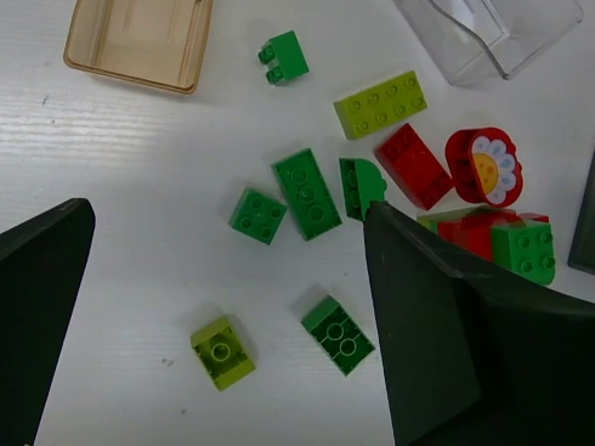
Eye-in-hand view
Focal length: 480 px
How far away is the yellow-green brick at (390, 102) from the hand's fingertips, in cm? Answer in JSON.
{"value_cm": 24.9}

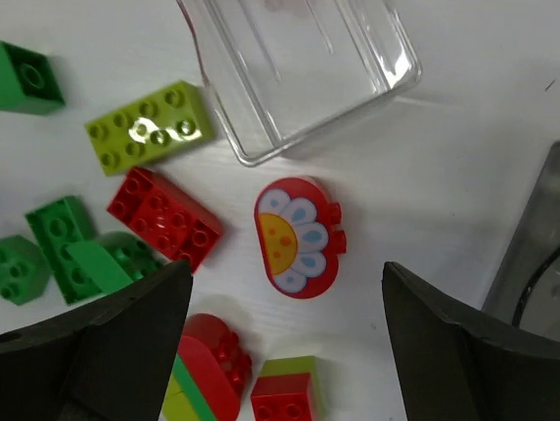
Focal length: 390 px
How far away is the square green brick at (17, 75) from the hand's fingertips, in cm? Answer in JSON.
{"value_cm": 18.3}

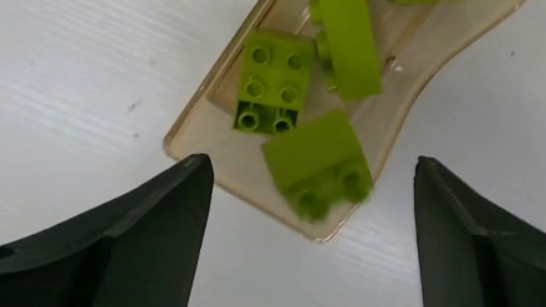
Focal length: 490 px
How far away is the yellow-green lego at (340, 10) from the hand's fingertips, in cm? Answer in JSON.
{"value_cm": 8.4}

